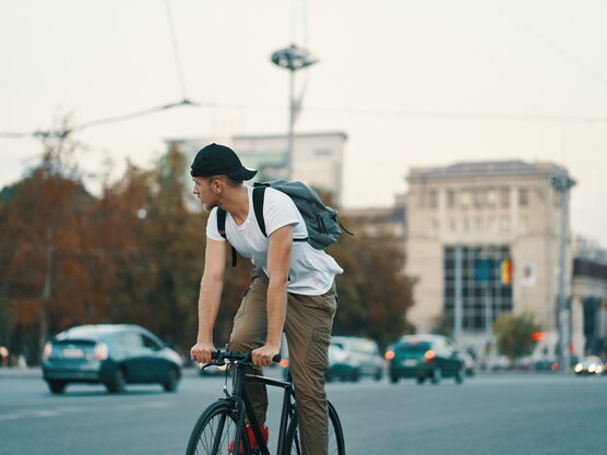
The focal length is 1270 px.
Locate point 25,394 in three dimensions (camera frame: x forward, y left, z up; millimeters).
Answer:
(22198, 4864, -2924)

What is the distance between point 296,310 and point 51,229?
43968 mm

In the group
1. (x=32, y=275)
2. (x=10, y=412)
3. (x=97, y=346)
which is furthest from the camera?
(x=32, y=275)

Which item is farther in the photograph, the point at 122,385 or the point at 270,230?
the point at 122,385

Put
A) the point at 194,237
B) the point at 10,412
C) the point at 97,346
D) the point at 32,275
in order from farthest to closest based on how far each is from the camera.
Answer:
the point at 194,237 → the point at 32,275 → the point at 97,346 → the point at 10,412

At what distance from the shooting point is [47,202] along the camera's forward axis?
4846 centimetres

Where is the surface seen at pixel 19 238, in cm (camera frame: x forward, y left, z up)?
(4992, 1120, -43)

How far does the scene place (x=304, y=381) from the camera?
20.4 feet

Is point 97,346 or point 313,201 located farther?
point 97,346

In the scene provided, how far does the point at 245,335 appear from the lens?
5.99m

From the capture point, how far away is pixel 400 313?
259 feet

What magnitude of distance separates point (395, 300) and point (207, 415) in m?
72.8

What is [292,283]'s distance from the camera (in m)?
6.22

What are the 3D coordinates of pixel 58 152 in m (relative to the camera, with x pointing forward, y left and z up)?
(47.49, 9.18, 2.82)

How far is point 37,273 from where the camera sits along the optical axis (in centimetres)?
4958

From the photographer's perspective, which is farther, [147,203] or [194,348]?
[147,203]

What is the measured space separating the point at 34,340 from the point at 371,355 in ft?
71.0

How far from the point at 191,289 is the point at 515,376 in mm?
16154

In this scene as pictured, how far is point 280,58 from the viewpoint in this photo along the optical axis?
164ft

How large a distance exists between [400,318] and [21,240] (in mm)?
34591

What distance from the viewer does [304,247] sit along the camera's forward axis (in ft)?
20.1

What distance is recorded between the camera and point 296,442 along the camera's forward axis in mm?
6461

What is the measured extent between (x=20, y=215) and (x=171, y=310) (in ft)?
43.7
